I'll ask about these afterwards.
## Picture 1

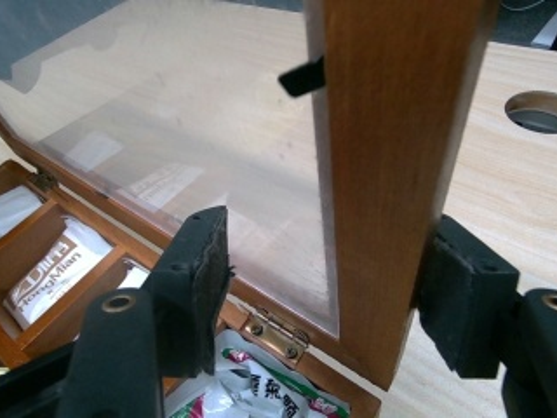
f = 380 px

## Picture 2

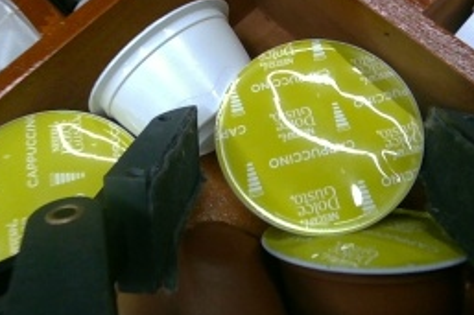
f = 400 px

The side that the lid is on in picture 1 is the left.
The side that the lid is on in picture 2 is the right.
